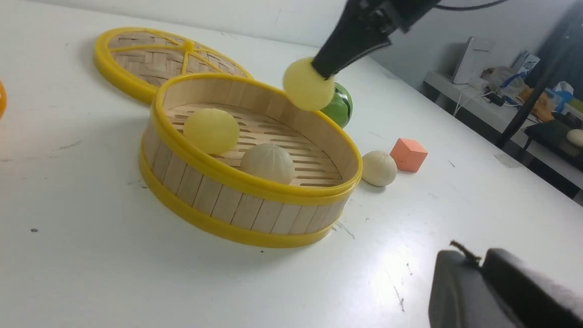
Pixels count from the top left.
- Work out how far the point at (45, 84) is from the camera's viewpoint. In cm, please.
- About 49.9 centimeters.
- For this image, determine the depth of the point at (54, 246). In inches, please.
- About 13.1 inches.
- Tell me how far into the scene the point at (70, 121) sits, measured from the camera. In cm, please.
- About 46.3 centimeters.
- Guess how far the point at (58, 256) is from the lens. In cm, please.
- About 32.6 centimeters.
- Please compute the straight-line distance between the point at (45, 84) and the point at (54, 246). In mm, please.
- About 241 millimeters.
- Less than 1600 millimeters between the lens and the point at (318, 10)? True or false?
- True.
